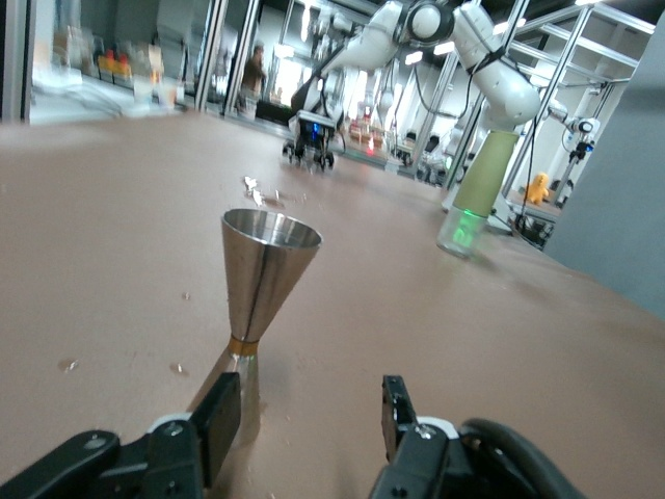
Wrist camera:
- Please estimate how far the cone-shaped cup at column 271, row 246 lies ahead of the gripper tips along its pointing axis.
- Something like 8 mm.
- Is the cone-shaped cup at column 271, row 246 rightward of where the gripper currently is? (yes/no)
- No
